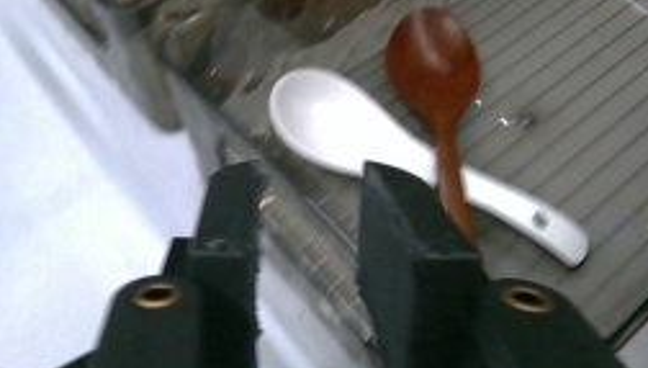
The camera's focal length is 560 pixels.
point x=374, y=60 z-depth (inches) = 11.0
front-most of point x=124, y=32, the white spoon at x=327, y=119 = point x=124, y=32
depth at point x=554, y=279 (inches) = 8.6
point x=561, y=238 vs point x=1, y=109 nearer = point x=561, y=238
